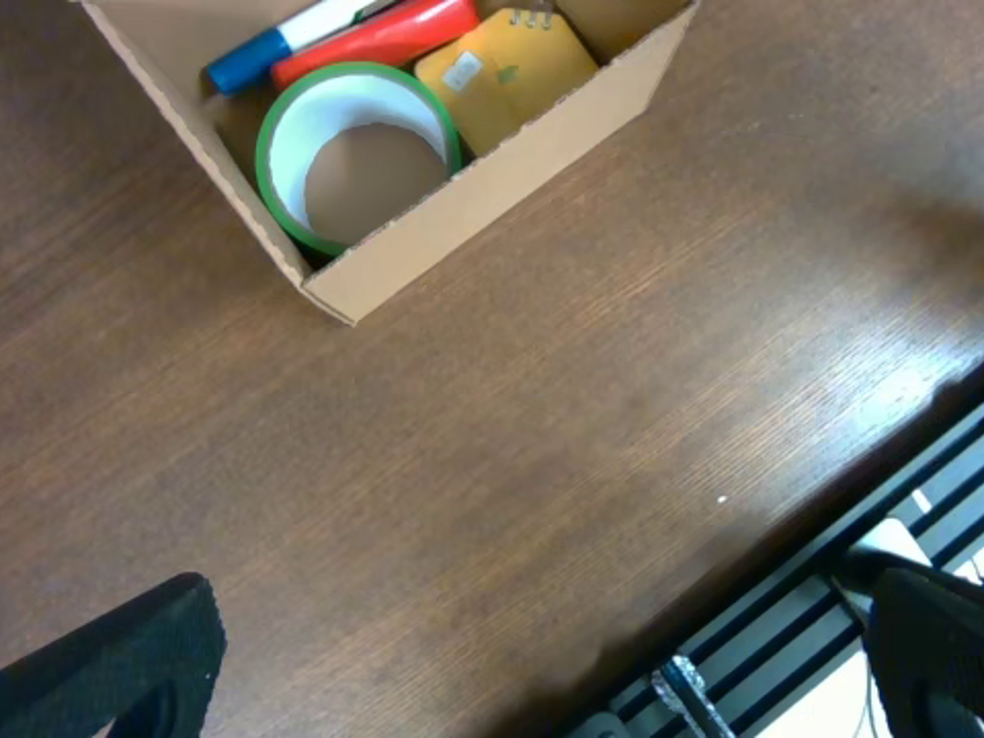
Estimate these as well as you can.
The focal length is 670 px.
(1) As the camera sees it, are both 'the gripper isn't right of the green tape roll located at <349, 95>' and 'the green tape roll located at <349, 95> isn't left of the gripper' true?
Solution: No
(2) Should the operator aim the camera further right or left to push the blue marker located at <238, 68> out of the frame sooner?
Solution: Right
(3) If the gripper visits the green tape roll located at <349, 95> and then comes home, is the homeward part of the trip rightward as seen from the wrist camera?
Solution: Yes
